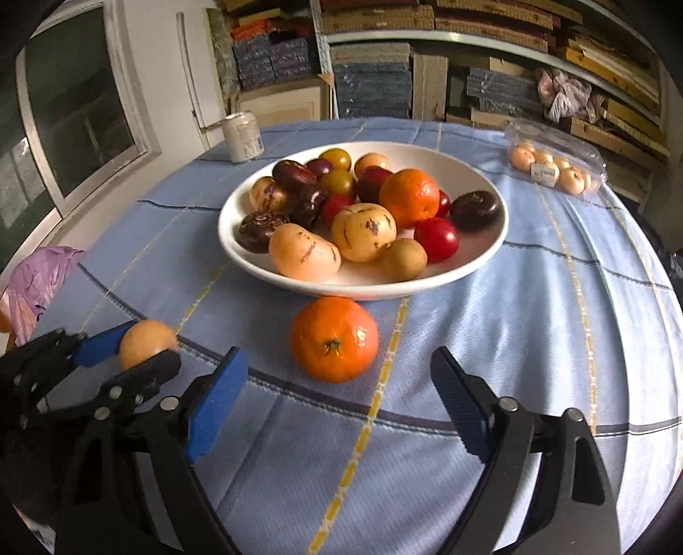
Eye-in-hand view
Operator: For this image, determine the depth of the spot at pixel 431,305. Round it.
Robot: 17 centimeters
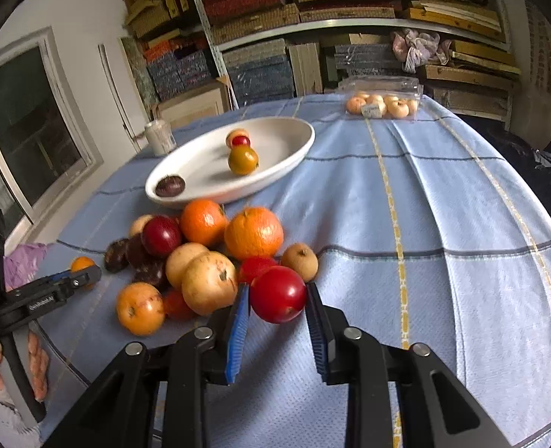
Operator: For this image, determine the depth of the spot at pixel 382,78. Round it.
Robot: 37 centimeters
